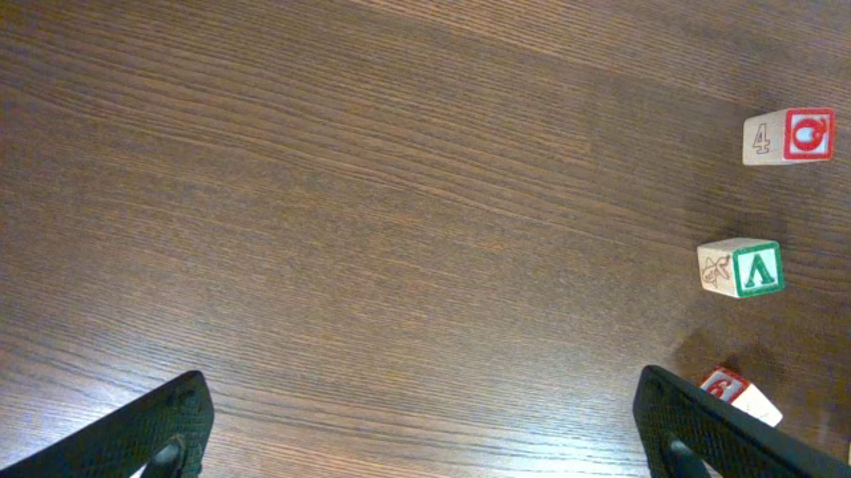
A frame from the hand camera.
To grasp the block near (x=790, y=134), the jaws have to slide right.
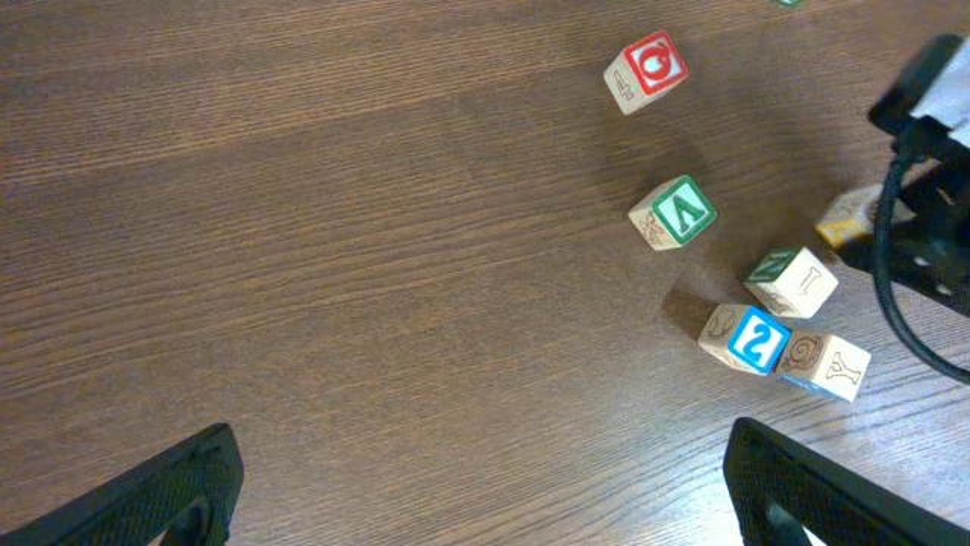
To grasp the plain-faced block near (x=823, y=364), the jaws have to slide right.
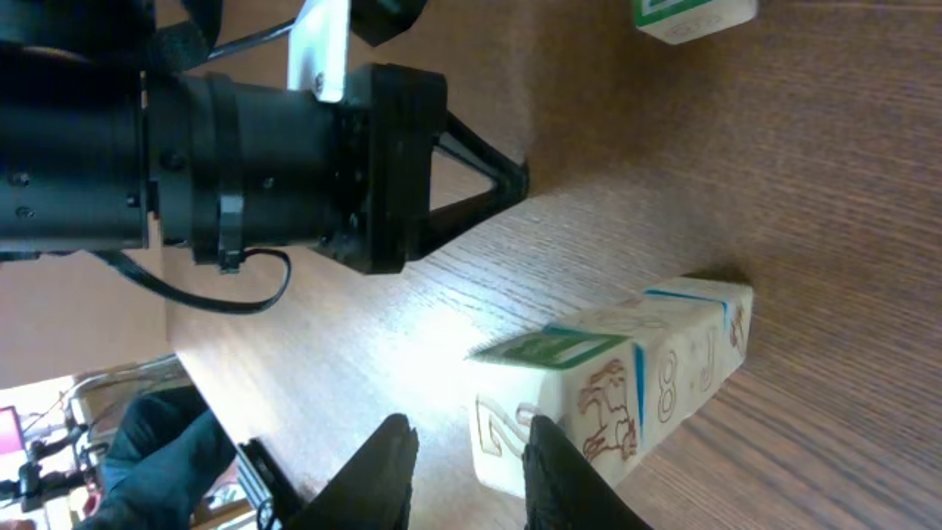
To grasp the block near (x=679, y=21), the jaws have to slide right.
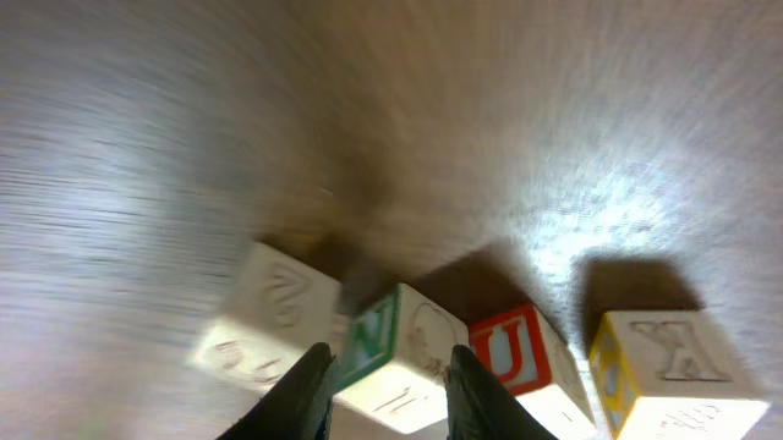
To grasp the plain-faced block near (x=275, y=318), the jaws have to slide left.
